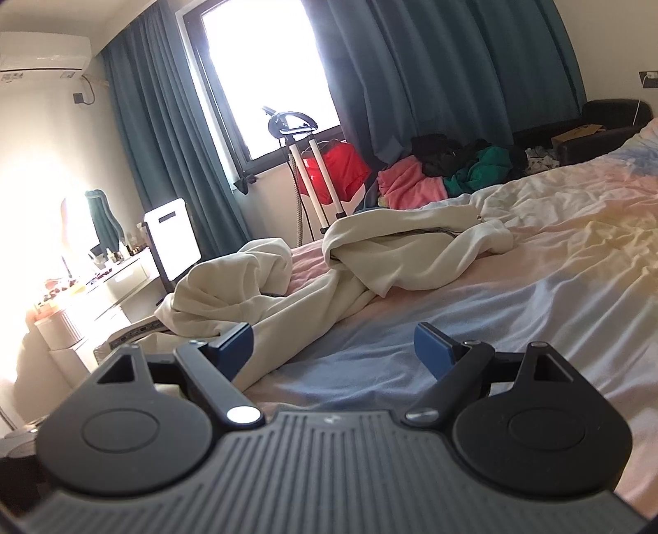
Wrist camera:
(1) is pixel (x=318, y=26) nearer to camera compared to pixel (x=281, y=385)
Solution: no
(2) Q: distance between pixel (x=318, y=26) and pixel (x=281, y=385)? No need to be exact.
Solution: 1.8 m
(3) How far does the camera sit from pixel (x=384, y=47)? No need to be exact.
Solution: 1.4 m
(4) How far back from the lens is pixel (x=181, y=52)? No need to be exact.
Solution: 1.5 m
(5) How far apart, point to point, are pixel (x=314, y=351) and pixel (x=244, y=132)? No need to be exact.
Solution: 1.9 m
